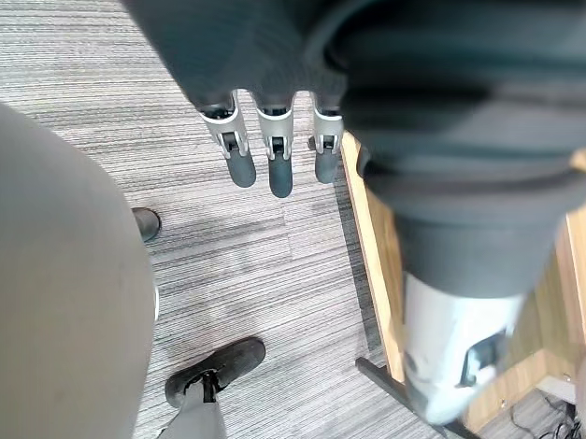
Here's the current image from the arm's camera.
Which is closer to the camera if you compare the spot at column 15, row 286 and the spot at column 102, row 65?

spot at column 15, row 286

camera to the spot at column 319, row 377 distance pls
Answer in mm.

602

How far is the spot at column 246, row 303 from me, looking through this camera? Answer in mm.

557

